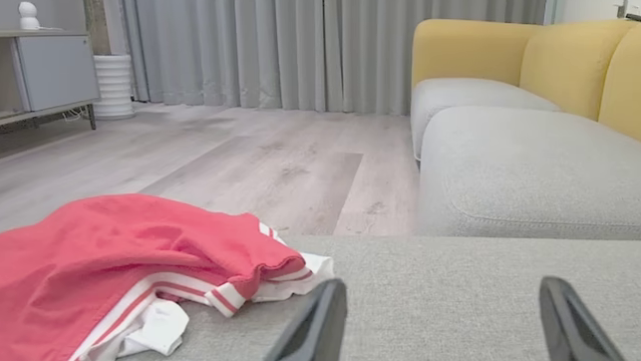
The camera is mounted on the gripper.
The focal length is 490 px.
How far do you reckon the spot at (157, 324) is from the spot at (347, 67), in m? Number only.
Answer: 3.64
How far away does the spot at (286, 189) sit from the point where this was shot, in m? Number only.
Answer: 1.93
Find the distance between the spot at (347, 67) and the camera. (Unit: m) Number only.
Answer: 3.82
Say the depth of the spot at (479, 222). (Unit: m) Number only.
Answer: 0.65
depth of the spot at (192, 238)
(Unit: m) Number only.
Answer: 0.37
